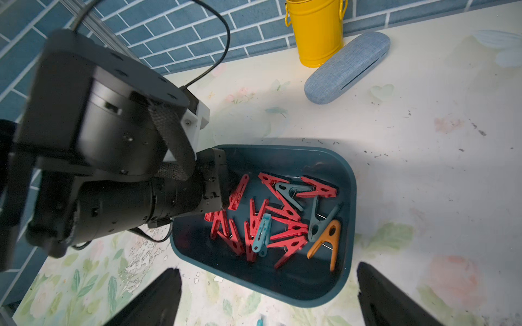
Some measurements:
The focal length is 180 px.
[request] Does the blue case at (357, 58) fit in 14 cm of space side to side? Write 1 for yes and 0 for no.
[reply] 1
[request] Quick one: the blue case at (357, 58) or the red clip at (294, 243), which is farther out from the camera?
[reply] blue case
